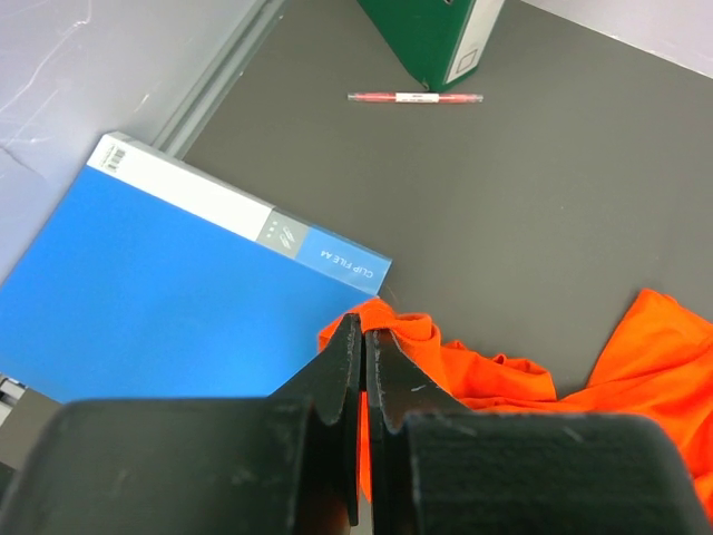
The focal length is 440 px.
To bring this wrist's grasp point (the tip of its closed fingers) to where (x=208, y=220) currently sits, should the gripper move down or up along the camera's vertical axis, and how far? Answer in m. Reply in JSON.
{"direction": "up", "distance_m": 0.065}

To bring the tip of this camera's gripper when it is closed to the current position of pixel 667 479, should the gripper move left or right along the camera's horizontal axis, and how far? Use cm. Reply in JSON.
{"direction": "right", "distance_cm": 2.1}

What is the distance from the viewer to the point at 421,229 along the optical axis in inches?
17.60

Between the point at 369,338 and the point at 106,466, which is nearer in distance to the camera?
the point at 106,466

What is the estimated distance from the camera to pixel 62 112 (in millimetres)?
382

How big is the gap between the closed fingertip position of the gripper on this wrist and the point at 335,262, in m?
0.265

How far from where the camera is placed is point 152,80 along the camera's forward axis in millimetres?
464

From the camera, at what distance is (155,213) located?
0.417 m

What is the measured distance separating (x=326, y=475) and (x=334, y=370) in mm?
41

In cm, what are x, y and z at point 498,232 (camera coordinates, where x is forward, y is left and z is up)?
(45.2, -14.2, 3.7)

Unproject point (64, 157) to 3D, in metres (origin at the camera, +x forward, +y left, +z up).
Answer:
(0.404, 0.280, 0.104)

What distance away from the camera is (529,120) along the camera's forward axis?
49.6cm

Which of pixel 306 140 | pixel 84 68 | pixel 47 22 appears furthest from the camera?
pixel 306 140

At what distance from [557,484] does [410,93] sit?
0.515 metres

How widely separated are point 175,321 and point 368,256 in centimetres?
18.6

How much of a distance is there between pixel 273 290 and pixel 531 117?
0.351 metres

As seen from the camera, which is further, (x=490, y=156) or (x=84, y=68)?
(x=490, y=156)

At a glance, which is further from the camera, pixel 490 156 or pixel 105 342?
pixel 490 156

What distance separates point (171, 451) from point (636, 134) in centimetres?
60.1

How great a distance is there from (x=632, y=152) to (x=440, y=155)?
225mm

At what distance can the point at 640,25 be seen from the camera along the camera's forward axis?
1.706ft

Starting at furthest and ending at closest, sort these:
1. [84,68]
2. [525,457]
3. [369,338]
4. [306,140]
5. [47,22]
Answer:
[306,140] → [84,68] → [47,22] → [369,338] → [525,457]

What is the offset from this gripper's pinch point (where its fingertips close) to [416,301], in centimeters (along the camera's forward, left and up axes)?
(27.5, -5.1, -1.3)

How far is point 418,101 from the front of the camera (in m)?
0.492

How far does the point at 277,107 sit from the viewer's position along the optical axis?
0.479 m

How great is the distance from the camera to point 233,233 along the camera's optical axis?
0.415 m

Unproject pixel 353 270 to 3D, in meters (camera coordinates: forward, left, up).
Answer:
(0.411, 0.008, -0.002)
